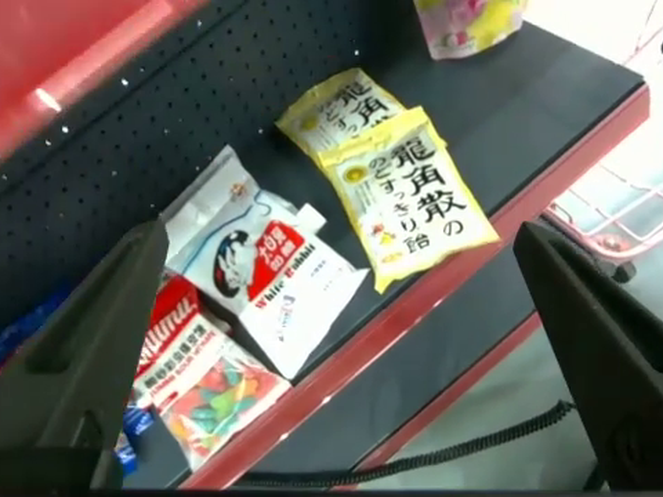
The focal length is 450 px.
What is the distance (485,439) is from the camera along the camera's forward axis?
0.82 meters

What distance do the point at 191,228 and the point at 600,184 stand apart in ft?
3.01

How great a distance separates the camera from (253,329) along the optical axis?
18.53 inches

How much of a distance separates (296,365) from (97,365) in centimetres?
39.2

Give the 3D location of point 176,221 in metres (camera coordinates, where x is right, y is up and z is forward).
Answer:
(-0.174, 0.030, 0.500)

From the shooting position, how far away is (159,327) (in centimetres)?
46.5

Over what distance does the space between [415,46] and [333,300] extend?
0.37 metres

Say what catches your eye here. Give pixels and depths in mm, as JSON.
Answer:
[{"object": "white candy bag", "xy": [270, 262], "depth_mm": 479}]

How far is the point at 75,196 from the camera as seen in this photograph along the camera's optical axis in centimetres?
49.2

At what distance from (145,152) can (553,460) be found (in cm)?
84.3

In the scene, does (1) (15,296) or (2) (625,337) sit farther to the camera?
(1) (15,296)

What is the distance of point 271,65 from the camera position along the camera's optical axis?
0.55 meters

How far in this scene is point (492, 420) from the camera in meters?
0.86

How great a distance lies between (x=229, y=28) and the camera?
48.3 cm

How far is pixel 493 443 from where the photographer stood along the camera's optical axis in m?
0.81

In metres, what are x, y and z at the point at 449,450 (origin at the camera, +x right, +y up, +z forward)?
(0.216, -0.371, 0.830)

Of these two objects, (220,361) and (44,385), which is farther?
(220,361)

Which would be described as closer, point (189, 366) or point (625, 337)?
point (625, 337)
